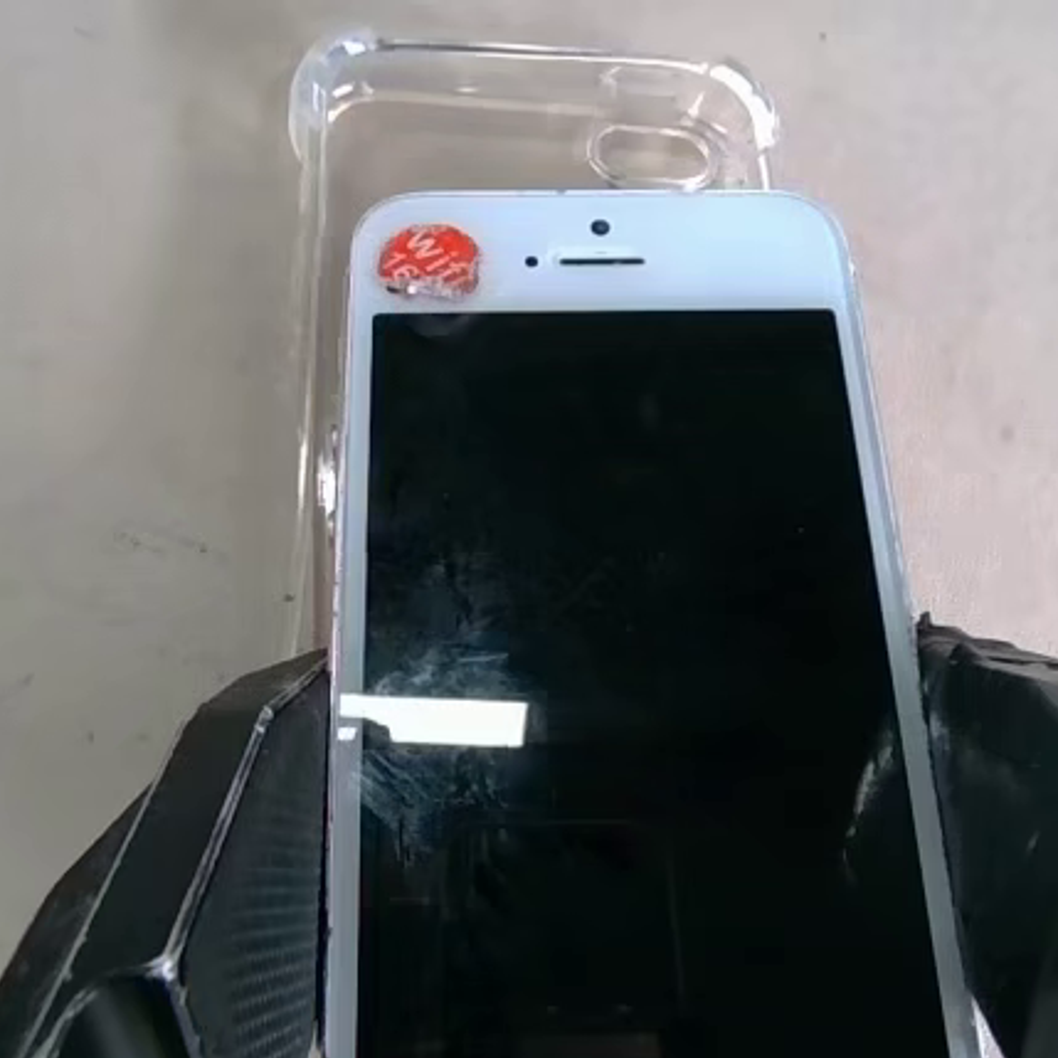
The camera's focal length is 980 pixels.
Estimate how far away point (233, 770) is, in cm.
7.2
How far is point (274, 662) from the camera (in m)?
0.104
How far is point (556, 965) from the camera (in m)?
0.081
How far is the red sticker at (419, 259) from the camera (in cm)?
10.2
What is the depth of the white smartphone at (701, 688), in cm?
9.1
